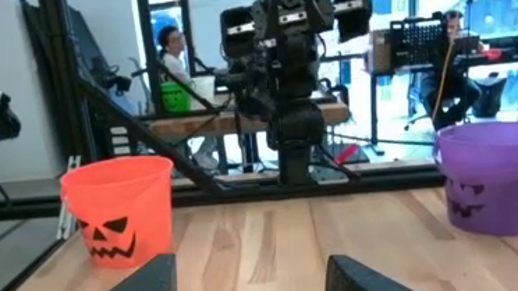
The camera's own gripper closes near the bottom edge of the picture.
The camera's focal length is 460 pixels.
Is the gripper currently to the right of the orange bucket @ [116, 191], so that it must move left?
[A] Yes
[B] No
[A] Yes
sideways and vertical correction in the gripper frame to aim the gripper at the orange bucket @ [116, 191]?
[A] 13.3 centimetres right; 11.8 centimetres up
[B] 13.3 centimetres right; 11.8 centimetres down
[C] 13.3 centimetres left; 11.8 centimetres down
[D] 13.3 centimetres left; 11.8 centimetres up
[C] 13.3 centimetres left; 11.8 centimetres down
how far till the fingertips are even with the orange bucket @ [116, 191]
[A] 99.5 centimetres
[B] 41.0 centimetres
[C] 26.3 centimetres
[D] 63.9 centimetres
[B] 41.0 centimetres
